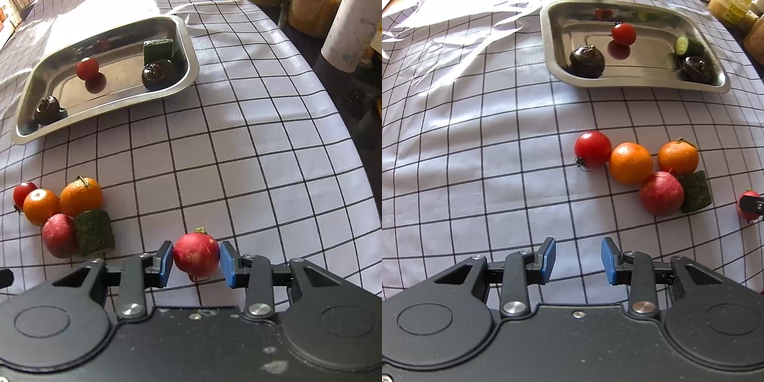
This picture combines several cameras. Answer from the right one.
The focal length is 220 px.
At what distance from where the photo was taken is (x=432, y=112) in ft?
0.72

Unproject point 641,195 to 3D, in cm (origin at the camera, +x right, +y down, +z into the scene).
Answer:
(6.2, 0.4, 19.3)

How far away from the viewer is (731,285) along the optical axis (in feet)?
0.20

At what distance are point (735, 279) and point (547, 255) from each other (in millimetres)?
244

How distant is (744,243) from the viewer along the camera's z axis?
0.21 meters

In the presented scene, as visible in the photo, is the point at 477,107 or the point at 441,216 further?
the point at 477,107

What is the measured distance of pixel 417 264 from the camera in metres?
0.18

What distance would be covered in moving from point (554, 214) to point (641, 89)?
0.18 meters

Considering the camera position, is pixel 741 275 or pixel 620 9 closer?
pixel 741 275

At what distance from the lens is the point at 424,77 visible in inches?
9.04

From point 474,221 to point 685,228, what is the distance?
0.713 feet

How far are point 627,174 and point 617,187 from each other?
0.03 meters

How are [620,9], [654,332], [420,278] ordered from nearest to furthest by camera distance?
[654,332]
[420,278]
[620,9]

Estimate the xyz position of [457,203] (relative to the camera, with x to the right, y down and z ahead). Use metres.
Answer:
(-0.118, 0.012, 0.201)

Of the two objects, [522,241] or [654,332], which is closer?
[654,332]

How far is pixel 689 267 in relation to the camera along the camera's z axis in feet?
0.28

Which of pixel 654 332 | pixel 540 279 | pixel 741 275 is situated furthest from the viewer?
pixel 741 275

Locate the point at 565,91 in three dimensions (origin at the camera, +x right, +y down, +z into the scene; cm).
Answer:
(-1.0, -11.4, 23.3)

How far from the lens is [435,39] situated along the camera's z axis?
0.25 m

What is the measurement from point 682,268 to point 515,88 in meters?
0.24

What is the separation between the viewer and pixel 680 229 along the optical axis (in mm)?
210

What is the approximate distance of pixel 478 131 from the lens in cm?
21.7

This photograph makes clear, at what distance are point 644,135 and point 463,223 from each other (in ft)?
0.69
